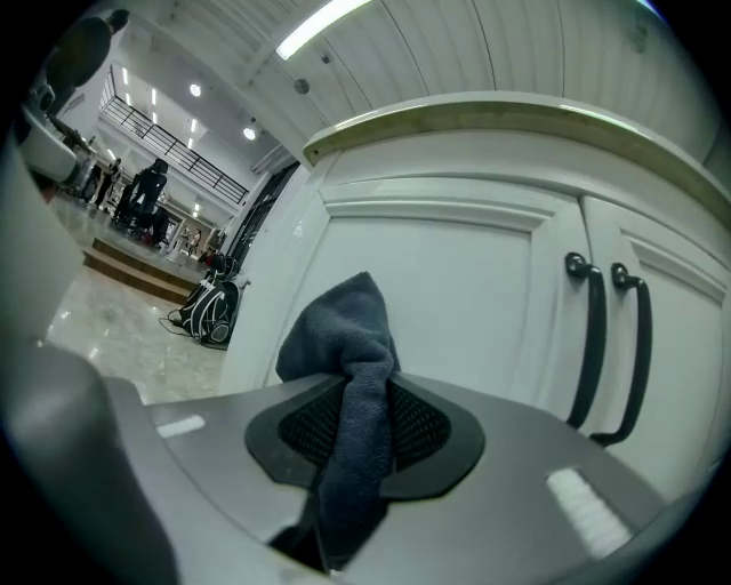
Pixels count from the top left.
(1) The surface at 393,175 — depth? Roughly is fine.
Solution: 157 millimetres
(2) The surface at 366,210: more than 260 millimetres from the lens or not? Return a boolean.
Solution: False
(3) Give an estimate of the distance between the surface at 255,215 and the surface at 500,254. Roughly is fine.
Solution: 6080 millimetres
(4) Let me know the depth of the surface at 296,370. Roughly is fine.
Solution: 106 millimetres
(5) From the camera's point of view, which is nearer: the surface at 500,254 or the surface at 238,205?
Solution: The surface at 500,254
(6) Which is the more faraway one, the surface at 275,208 or the surface at 255,215?
Solution: The surface at 255,215
